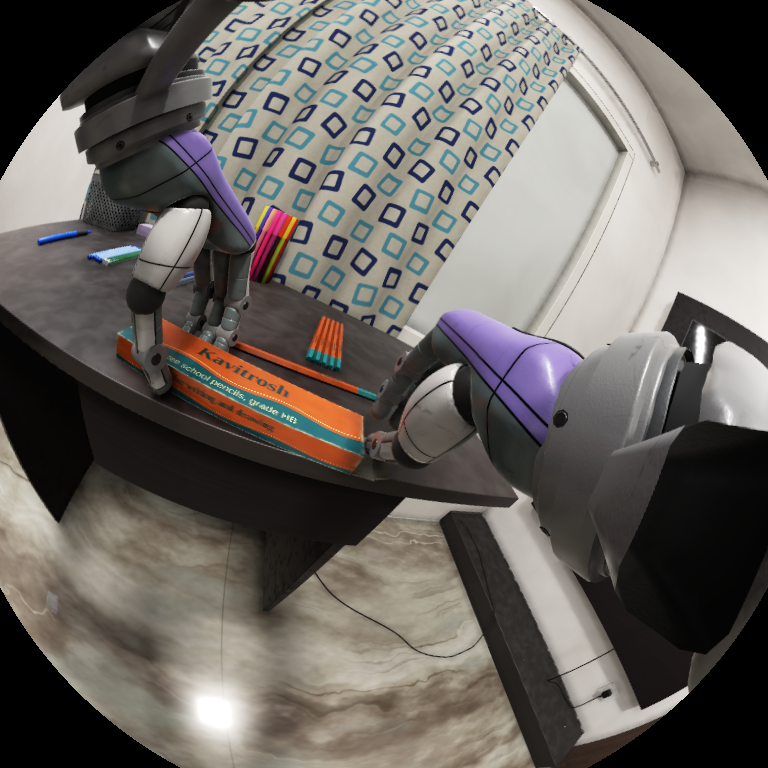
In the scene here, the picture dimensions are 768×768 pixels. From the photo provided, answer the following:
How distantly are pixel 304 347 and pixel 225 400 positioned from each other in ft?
0.548

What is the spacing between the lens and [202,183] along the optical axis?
2.81 inches

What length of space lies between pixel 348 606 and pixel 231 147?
1264 mm

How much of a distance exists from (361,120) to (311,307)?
446mm

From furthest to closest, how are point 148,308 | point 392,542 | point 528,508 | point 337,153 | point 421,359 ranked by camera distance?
1. point 528,508
2. point 392,542
3. point 337,153
4. point 421,359
5. point 148,308

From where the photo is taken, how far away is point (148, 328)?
90 millimetres

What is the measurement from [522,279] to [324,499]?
0.812m

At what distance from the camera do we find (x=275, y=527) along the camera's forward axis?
0.736ft

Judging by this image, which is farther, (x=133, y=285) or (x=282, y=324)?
(x=282, y=324)

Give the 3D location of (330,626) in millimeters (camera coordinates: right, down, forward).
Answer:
(-165, 746, 549)

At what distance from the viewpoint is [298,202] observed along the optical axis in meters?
0.439

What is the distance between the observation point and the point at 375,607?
0.676m

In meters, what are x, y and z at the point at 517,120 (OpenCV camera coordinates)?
(0.355, -0.700, 0.373)

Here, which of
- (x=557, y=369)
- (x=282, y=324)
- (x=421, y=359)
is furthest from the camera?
(x=282, y=324)

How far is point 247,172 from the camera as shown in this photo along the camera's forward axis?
0.374 metres

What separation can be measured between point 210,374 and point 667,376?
0.631 feet

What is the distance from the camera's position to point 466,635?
2.183ft

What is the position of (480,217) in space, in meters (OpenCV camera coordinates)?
(0.264, -0.455, 0.582)

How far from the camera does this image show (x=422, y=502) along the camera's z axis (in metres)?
1.096

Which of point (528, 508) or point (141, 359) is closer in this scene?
point (141, 359)

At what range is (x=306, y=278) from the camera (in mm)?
498

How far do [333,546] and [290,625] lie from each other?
561 mm

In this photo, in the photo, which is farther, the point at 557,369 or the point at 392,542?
the point at 392,542
